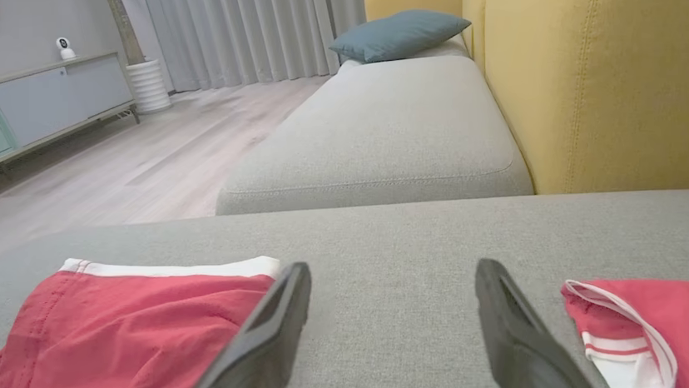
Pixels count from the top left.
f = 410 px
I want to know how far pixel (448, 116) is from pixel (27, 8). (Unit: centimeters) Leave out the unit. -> 308.9
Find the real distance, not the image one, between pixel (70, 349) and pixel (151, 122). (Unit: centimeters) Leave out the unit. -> 317.3
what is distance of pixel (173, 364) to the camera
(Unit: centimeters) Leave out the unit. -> 24.0
